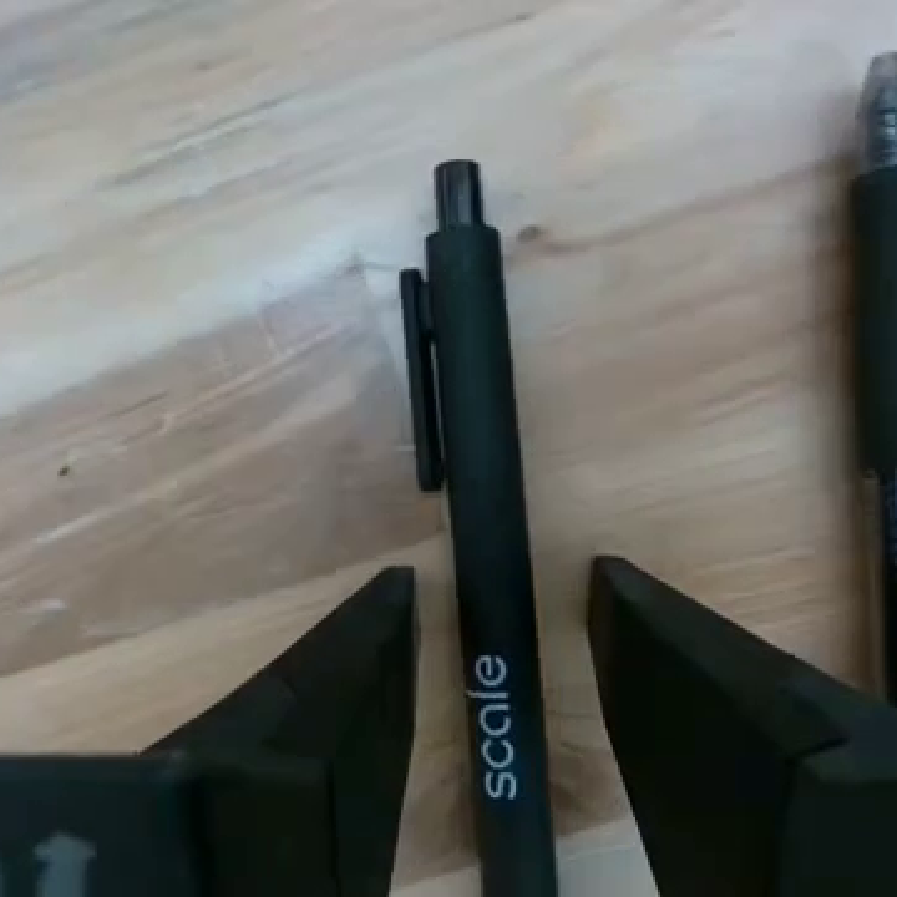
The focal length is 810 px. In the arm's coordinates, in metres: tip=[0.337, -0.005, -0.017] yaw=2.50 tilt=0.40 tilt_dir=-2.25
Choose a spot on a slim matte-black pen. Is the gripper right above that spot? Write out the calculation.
Slim matte-black pen: at (479, 474)
Where the gripper would land: (499, 596)
Offset right in the picture ~ -0.003 m
Offset up in the picture ~ 0.016 m
Picture right, in the arm's axes = (cos(yaw), sin(yaw)) = (cos(2.50), sin(2.50)) = (-0.801, 0.598)
Picture up, in the arm's axes = (-sin(yaw), cos(yaw)) = (-0.598, -0.801)
Move = offset right * picture right + offset up * picture up = -0.003 * (-0.801, 0.598) + 0.016 * (-0.598, -0.801) = (-0.007, -0.015) m
Goal = tip + move = (0.337, -0.005) + (-0.007, -0.015) = (0.330, -0.020) m
Length of the move = sqrt((-0.007)**2 + (-0.015)**2) = 0.017 m
Lined up (within 0.02 m)? 0.017 < 0.02, so yes
